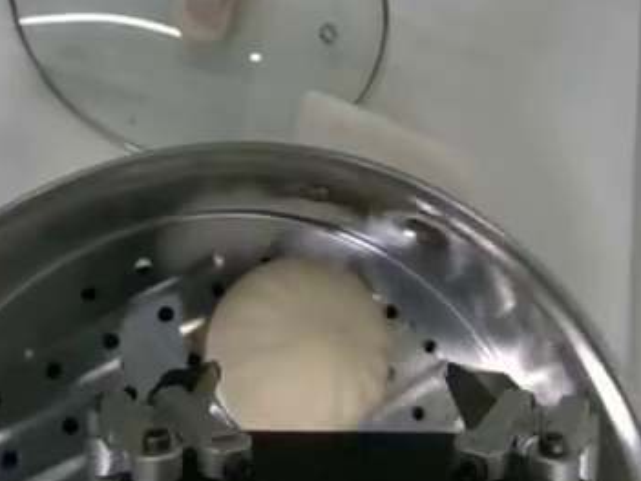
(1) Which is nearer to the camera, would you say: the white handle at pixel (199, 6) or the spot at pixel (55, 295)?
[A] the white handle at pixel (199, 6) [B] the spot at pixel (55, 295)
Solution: B
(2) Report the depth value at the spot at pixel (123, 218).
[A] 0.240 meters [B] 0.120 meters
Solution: A
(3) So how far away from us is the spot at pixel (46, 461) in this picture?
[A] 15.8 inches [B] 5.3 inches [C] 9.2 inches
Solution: C
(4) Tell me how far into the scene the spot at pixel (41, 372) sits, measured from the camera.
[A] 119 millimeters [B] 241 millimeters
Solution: B
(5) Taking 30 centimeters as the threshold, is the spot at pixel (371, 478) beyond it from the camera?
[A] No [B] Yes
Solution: A
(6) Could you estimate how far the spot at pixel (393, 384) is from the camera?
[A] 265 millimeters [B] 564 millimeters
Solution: A
